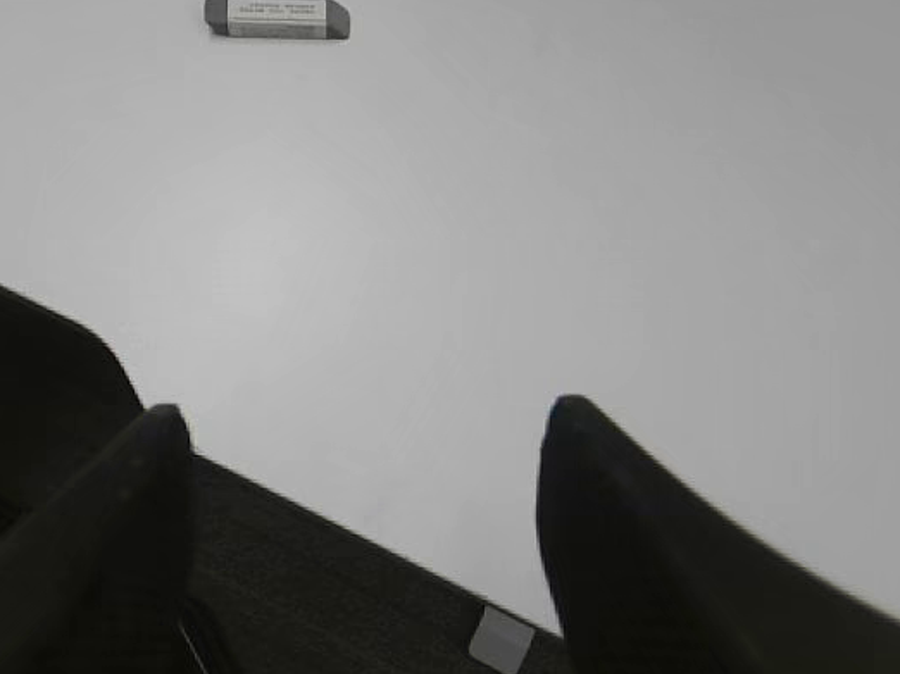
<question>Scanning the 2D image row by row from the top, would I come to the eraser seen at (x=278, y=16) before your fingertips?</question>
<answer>Yes.</answer>
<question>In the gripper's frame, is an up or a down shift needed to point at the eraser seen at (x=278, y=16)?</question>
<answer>The gripper should go up.</answer>
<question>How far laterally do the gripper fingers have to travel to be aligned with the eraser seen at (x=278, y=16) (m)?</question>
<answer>About 0.036 metres left, I think.</answer>
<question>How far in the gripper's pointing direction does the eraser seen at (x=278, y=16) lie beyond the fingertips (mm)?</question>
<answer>Approx. 293 millimetres.</answer>
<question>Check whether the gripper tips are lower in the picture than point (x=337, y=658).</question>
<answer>No.</answer>
